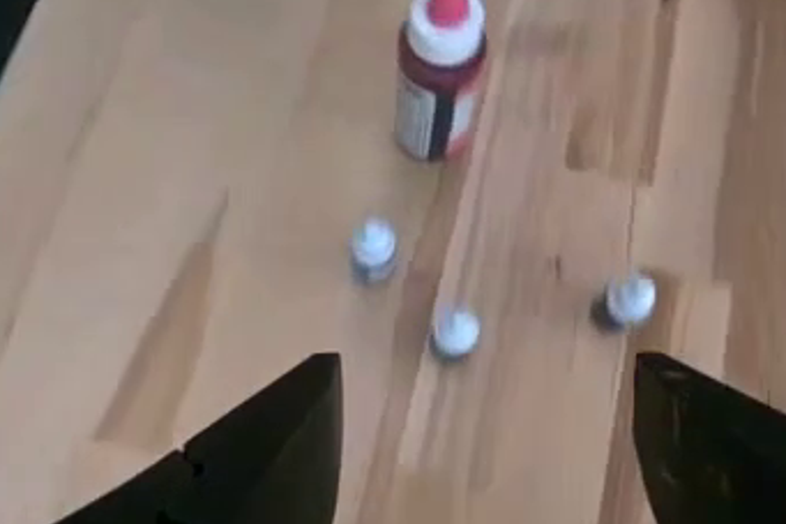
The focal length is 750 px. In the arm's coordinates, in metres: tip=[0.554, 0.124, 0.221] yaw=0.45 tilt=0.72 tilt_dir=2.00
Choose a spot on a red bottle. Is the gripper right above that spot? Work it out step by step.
Red bottle: pixel (439, 61)
Going straight down, the gripper lands at: (441, 478)
Offset right in the picture ≈ -0.004 m
Offset up in the picture ≈ 0.139 m
Picture right, in the arm's axes = (cos(yaw), sin(yaw)) = (cos(0.45), sin(0.45)) = (0.900, 0.435)
Picture up, in the arm's axes = (-sin(yaw), cos(yaw)) = (-0.435, 0.900)
Move = offset right × picture right + offset up × picture up = -0.004 × (0.900, 0.435) + 0.139 × (-0.435, 0.900) = (-0.064, 0.123) m
New position = tip + move = (0.554, 0.124) + (-0.064, 0.123) = (0.490, 0.247) m
Distance to move = √((-0.064)² + 0.123²) = 0.139 m
Lined up (within 0.02 m)? 0.139 ≥ 0.02, so no
